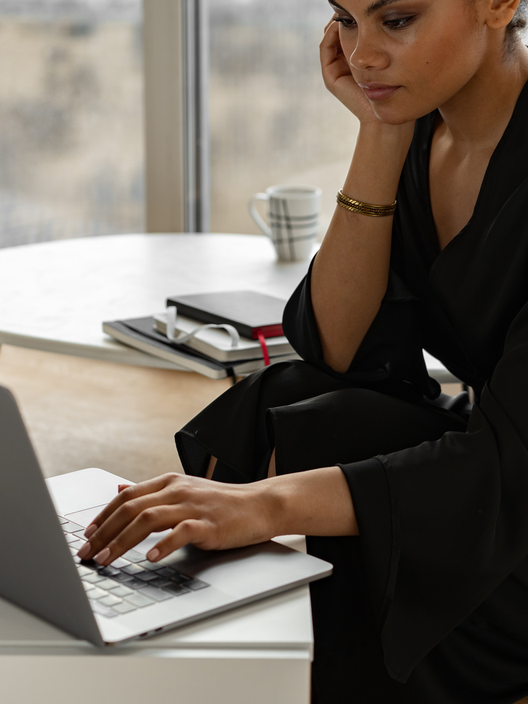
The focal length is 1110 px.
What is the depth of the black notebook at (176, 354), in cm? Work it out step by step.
Endpoints: (105, 322), (236, 374)
Actual size ~ 17.2 cm
Apparent size = sqrt((236 - 105)**2 + (374 - 322)**2) = 141 px
Depth = focal length * actual size / apparent size = 1110 * 17.2 / 141 = 135.4 cm
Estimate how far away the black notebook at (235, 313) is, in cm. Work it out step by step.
Endpoints: (170, 297), (278, 326)
Actual size ~ 14.5 cm
Apparent size = sqrt((278 - 170)**2 + (326 - 297)**2) = 112 px
Depth = focal length * actual size / apparent size = 1110 * 14.5 / 112 = 143.7 cm
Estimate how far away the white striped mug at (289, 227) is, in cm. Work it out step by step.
Endpoints: (286, 185), (286, 261)
Actual size ~ 13.1 cm
Apparent size = 261 - 185 = 76 px
Depth = focal length * actual size / apparent size = 1110 * 13.1 / 76 = 191.3 cm
